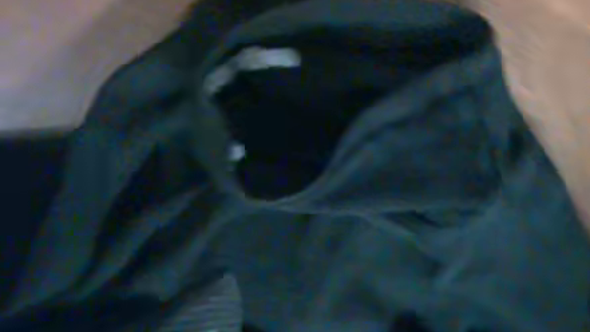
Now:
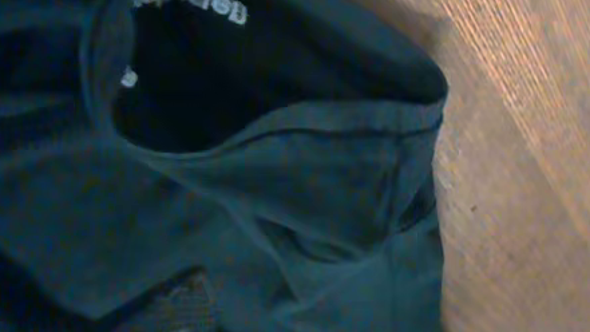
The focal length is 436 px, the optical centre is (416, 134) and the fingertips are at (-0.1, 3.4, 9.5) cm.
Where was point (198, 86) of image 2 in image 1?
[289, 131]
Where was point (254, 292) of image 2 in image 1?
[412, 274]
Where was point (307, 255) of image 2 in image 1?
[439, 225]
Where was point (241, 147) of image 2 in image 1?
[346, 162]
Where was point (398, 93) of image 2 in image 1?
[450, 54]
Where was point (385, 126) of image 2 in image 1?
[452, 87]
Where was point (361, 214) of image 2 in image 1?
[468, 172]
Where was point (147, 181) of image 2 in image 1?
[291, 223]
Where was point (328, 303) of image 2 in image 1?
[477, 257]
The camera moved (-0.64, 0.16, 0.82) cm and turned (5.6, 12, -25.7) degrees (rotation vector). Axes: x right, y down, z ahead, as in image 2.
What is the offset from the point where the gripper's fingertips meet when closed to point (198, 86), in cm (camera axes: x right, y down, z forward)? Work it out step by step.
Same point in image 1: (289, 131)
Lens distortion: small
Corrected for the turn = (289, 131) rotated by (-5.6, -12, 25.7) degrees = (191, 93)
Parallax in x = 191 - 198 = -7 px, too small to triangulate
Depth by eye ~ 15.8 cm
Right of the camera = (x - centre x) * depth / focal length = (198 - 416) * 15.8 / 436 = -7.9 cm
Down from the camera = (y - centre y) * depth / focal length = (86 - 134) * 15.8 / 436 = -1.7 cm
From the fingertips = (right, down, depth) - fingertips = (-7.9, -1.7, 15.8) - (-0.1, 3.4, 9.5) = (-7.8, -5.1, 6.3) cm
If I closed now, would that point be between the fingertips? no
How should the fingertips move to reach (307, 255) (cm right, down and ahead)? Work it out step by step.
Same point in image 1: (439, 225)
Lens distortion: small, but there's too little parallax to triangulate reliably
Depth by eye ~ 18.4 cm
Right of the camera = (x - centre x) * depth / focal length = (307 - 416) * 18.4 / 436 = -4.6 cm
Down from the camera = (y - centre y) * depth / focal length = (255 - 134) * 18.4 / 436 = 5.1 cm
From the fingertips = (right, down, depth) - fingertips = (-4.6, 5.1, 18.4) - (-0.1, 3.4, 9.5) = (-4.5, 1.7, 8.9) cm
If I closed now, would that point be between the fingertips? no
